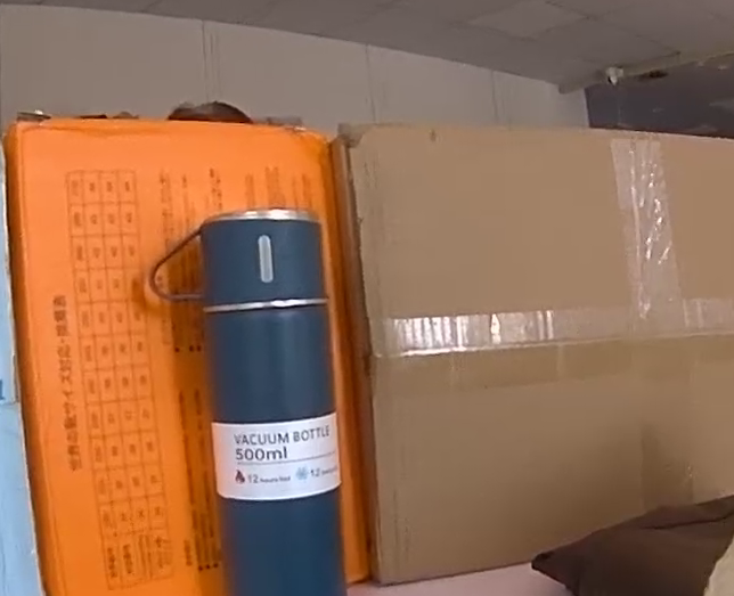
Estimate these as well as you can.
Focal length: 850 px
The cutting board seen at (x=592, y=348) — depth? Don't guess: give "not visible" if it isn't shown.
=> not visible
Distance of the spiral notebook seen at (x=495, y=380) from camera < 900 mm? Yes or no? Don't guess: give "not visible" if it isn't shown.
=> not visible
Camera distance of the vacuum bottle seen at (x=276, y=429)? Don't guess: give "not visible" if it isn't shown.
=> Roughly 413 mm.
